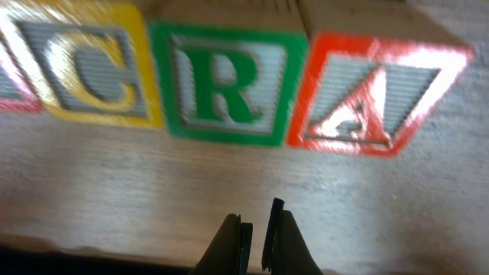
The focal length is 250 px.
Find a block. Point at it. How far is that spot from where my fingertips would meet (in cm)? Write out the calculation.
Where the fingertips would meet: pixel (241, 227), depth ≈ 9.5 cm
Block: pixel (230, 44), depth ≈ 4.7 cm
Ahead = object depth − fingertip depth = 4.7 − 9.5 = -4.8 cm
Right of the fingertips ≈ -0.2 cm
Down from the fingertips ≈ -5.2 cm
Distance = √(ahead² + right² + down²) = √((-4.8)² + (-0.2)² + (-5.2)²) = 7.1 cm
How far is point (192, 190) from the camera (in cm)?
13.5
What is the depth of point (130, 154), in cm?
11.8
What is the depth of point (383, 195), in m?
0.13
